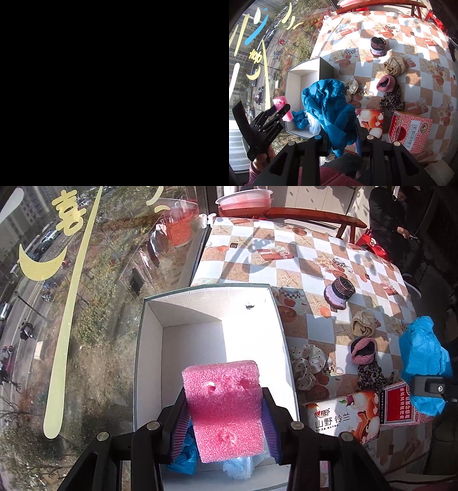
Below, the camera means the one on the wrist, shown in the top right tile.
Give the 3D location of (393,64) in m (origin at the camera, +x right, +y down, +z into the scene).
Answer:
(0.160, -0.108, 0.241)

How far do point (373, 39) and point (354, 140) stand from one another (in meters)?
0.30

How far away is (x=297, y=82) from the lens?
1.339 feet

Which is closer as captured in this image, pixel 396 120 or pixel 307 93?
pixel 307 93

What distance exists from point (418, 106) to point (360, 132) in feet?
0.95

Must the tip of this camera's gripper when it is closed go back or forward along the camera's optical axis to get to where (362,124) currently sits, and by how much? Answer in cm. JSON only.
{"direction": "forward", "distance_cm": 11.1}

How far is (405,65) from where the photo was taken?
23.6 cm

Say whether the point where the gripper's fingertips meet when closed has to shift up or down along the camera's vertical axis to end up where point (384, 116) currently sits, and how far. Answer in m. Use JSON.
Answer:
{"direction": "down", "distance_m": 0.028}

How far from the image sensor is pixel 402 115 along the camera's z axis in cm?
13.5

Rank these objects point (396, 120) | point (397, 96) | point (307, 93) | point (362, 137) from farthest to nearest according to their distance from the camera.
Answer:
point (397, 96), point (396, 120), point (307, 93), point (362, 137)

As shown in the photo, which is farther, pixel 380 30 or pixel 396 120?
pixel 380 30

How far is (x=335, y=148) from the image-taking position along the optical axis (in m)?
0.08

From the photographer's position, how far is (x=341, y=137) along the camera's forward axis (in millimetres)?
84

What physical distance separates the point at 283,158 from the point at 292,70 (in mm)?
401

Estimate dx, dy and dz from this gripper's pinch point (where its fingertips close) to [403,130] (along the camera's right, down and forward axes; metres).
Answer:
(0.108, 0.025, 0.000)

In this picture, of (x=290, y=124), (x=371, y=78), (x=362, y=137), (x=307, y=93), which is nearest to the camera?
(x=362, y=137)

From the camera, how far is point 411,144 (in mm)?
117

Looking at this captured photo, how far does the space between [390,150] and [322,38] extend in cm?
54.3

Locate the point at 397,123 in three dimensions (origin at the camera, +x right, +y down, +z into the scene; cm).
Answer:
(11.0, 5.2, 15.3)

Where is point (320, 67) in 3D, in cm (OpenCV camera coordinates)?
(-7.9, -10.1, 27.7)

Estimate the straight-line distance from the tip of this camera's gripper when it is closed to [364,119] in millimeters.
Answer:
126

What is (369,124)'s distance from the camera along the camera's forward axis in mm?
233

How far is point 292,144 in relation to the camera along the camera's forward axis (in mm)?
62

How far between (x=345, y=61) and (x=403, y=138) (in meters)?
0.34

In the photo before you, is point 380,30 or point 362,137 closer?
point 362,137

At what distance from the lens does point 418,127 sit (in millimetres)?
116

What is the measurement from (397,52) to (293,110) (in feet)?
1.73
